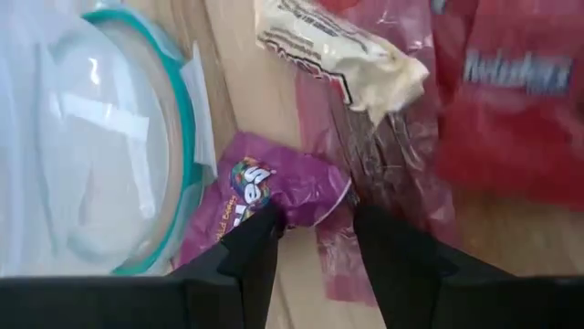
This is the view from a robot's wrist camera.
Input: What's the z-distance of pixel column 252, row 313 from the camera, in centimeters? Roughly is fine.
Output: It's roughly 7 cm from the lens.
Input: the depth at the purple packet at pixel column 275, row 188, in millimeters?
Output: Looks like 123 mm.
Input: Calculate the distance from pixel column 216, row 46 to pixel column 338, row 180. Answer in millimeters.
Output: roughly 93 mm
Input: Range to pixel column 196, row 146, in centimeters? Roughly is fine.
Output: It's about 15 cm away.
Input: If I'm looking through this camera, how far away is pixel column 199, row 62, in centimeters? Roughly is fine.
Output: Estimated at 15 cm.
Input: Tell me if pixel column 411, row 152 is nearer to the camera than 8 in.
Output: yes
